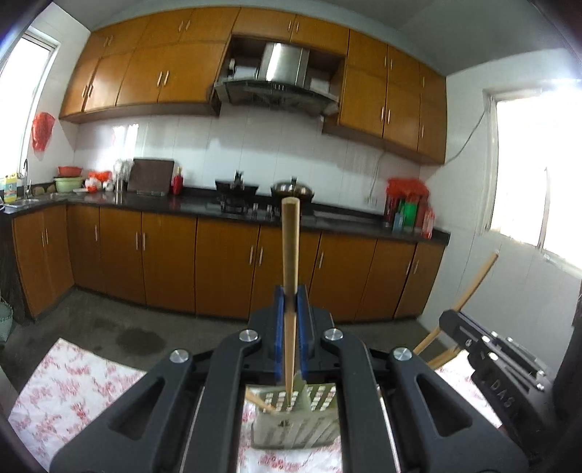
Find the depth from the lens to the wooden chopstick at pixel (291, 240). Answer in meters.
0.092
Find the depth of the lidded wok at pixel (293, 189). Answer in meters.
1.353
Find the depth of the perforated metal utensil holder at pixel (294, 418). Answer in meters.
0.163
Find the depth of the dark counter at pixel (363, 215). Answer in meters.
1.824
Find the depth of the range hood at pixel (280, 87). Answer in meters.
1.122
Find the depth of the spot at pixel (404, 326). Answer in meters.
1.567
